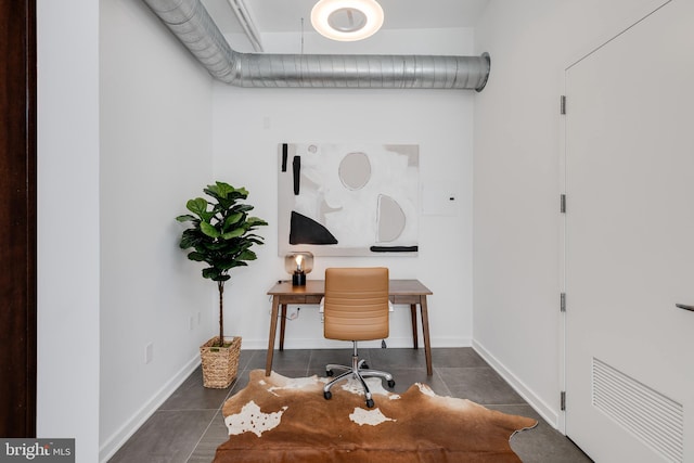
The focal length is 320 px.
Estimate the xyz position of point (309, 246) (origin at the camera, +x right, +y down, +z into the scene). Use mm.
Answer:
(-407, 165, 3531)

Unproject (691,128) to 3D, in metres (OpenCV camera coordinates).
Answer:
(1.41, -0.42, 1.33)

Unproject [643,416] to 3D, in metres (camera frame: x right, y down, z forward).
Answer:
(1.41, 0.88, 1.54)

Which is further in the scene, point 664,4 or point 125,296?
point 125,296

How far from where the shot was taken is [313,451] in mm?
1866

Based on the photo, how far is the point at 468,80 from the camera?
125 inches

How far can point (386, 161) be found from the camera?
3535 millimetres

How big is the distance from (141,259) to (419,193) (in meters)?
2.64

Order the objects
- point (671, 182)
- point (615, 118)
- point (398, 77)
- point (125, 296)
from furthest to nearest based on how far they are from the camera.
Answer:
point (398, 77), point (125, 296), point (615, 118), point (671, 182)

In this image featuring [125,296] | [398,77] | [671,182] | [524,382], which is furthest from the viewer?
[398,77]

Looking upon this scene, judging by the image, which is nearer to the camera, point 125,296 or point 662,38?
point 662,38

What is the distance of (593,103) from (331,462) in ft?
8.14

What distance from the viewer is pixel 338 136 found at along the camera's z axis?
3545 mm

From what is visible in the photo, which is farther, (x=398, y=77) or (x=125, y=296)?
(x=398, y=77)

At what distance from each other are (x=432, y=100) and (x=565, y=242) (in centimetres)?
216

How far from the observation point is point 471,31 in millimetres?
3510

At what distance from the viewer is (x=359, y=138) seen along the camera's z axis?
3557mm

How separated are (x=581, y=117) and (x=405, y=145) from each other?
1.81 m

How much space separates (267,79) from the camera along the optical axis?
3162 millimetres

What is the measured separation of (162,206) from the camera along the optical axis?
2510 mm

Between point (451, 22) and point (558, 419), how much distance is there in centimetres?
365

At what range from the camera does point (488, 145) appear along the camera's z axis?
315 centimetres

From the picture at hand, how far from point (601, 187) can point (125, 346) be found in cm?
299
